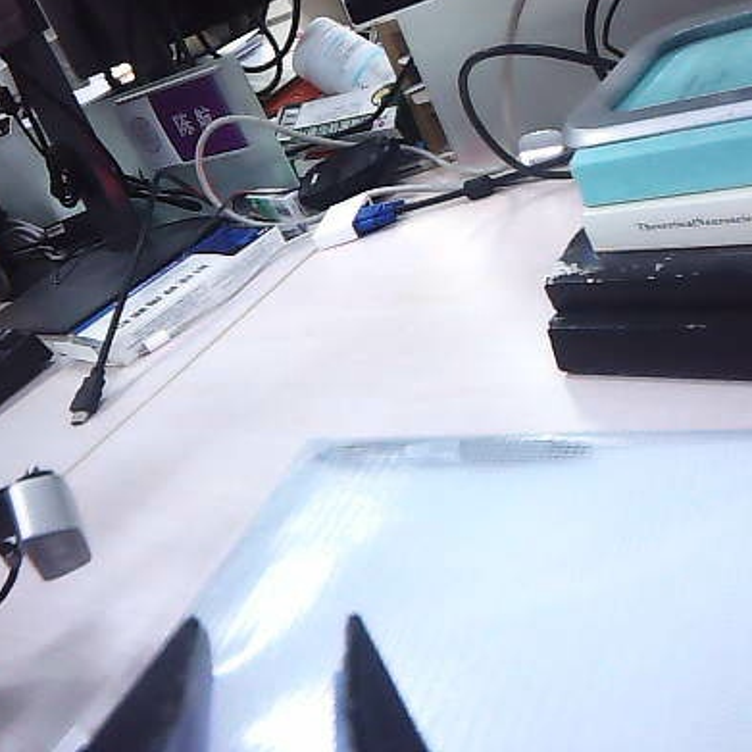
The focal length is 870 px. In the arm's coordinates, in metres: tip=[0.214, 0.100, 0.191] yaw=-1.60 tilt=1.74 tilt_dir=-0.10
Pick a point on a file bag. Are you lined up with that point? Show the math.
File bag: at (622, 601)
Spot straight below the gripper: below the image
Offset right in the image: about 0.031 m
Offset up in the image: about 0.169 m
Image right, in the arm's axes = (cos(yaw), sin(yaw)) = (cos(-1.60), sin(-1.60)) = (-0.029, -1.000)
Image up, in the arm's axes = (-sin(yaw), cos(yaw)) = (1.000, -0.029)
Move = offset right * image right + offset up * image up = 0.031 * (-0.029, -1.000) + 0.169 * (1.000, -0.029) = (0.168, -0.036) m
New position = tip + move = (0.214, 0.100) + (0.168, -0.036) = (0.382, 0.064) m
Distance to move = sqrt(0.168^2 + (-0.036)^2) = 0.172 m
Lined up (within 0.02 m)? 0.172 >= 0.02, so no
